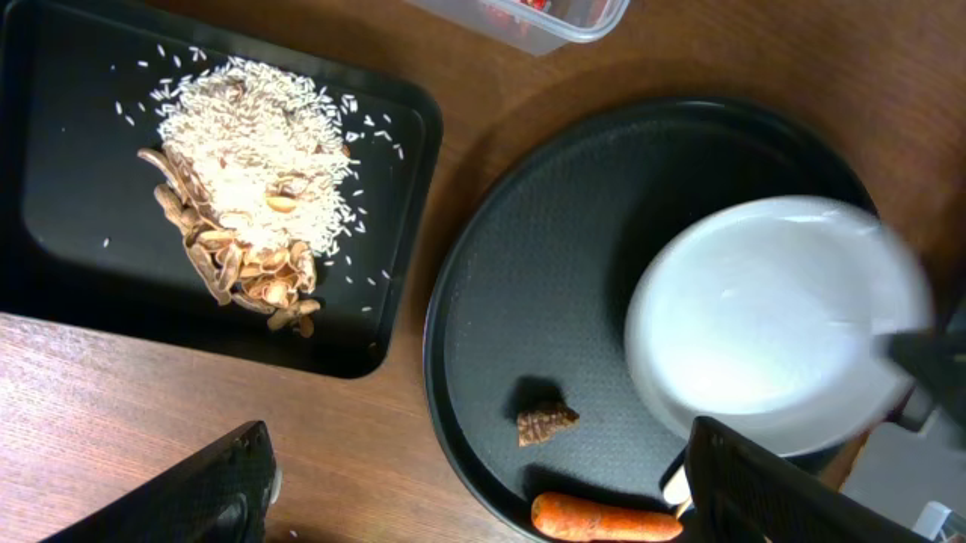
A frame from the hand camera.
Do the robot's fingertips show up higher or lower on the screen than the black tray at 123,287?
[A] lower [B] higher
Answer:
A
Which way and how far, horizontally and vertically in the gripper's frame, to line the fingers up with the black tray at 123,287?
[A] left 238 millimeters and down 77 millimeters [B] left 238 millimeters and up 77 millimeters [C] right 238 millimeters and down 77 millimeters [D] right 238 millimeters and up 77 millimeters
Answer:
A
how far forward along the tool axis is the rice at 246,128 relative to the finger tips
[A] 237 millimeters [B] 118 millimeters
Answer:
A
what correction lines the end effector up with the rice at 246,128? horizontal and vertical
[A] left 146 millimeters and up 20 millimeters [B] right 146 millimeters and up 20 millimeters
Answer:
A
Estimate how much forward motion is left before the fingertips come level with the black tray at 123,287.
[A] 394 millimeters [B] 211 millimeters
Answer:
B
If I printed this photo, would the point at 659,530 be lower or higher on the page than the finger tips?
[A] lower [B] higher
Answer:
A
